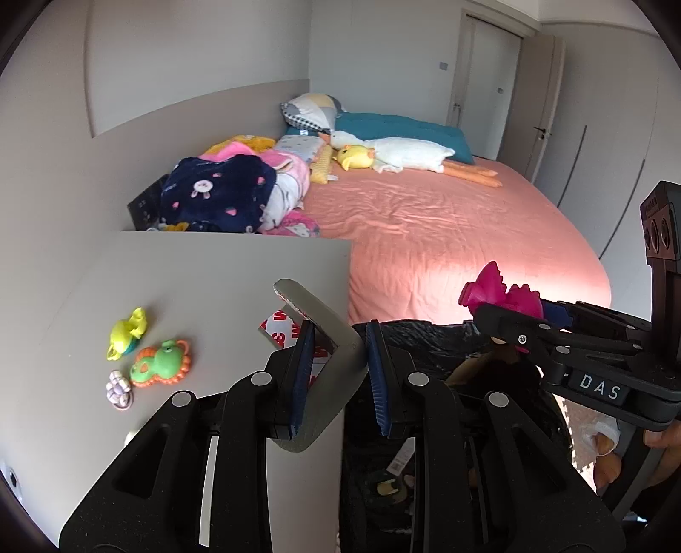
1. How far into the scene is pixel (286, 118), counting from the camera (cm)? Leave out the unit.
152.0
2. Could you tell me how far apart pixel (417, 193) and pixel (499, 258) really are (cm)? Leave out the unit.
51.7
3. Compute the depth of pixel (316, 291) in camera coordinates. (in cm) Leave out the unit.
32.8
